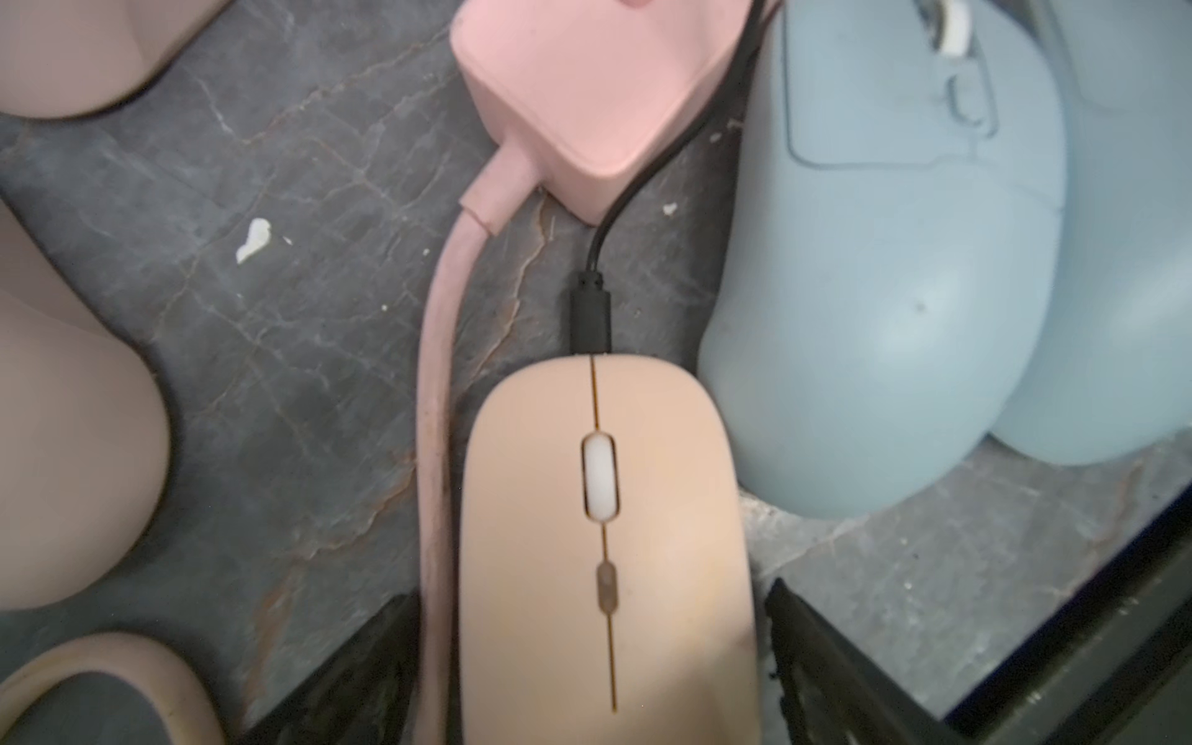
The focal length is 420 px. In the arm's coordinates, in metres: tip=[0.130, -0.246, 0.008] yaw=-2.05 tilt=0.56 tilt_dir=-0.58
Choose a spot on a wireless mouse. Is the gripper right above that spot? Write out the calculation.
Wireless mouse: pixel (606, 548)
Spot straight below the gripper: (592, 611)
Offset right in the image ≈ 0.001 m
Offset up in the image ≈ 0.017 m
Image right, in the arm's axes = (cos(yaw), sin(yaw)) = (cos(-2.05), sin(-2.05)) = (-0.461, -0.887)
Image up, in the arm's axes = (-sin(yaw), cos(yaw)) = (0.887, -0.461)
Move = offset right * image right + offset up * image up = 0.001 * (-0.461, -0.887) + 0.017 * (0.887, -0.461) = (0.015, -0.009) m
Target = tip + move = (0.130, -0.246) + (0.015, -0.009) = (0.145, -0.255) m
Length of the move = sqrt(0.015^2 + (-0.009)^2) = 0.017 m
Lined up (within 0.02 m)? 0.017 < 0.02, so yes
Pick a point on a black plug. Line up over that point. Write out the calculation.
Black plug: pixel (590, 316)
Spot straight below the gripper: (592, 611)
Offset right in the image ≈ 0.000 m
Offset up in the image ≈ 0.063 m
Image right, in the arm's axes = (cos(yaw), sin(yaw)) = (cos(-2.05), sin(-2.05)) = (-0.461, -0.887)
Image up, in the arm's axes = (-sin(yaw), cos(yaw)) = (0.887, -0.461)
Move = offset right * image right + offset up * image up = 0.000 * (-0.461, -0.887) + 0.063 * (0.887, -0.461) = (0.056, -0.029) m
Target = tip + move = (0.130, -0.246) + (0.056, -0.029) = (0.186, -0.275) m
Length of the move = sqrt(0.056^2 + (-0.029)^2) = 0.063 m
Already lined up (within 0.02 m)? 0.063 >= 0.02, so no
